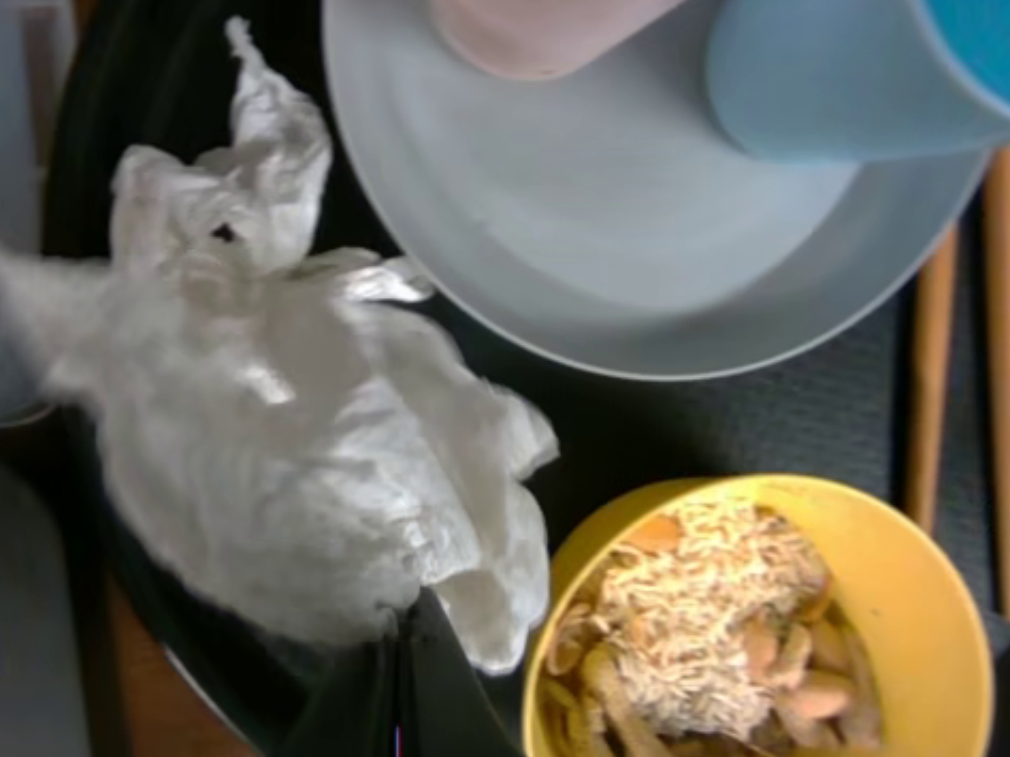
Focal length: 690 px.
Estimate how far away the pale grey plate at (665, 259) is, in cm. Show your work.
Real span ≈ 16.9 cm
Opposite edges: (365, 186), (974, 186)
Span in pixels = 974 - 365 = 609 px
Distance from the camera = focal length × real span / span in pixels = 690 × 16.9 / 609 = 19.1 cm
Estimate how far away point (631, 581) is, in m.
0.202
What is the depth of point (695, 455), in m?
0.214
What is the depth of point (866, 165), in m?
0.207
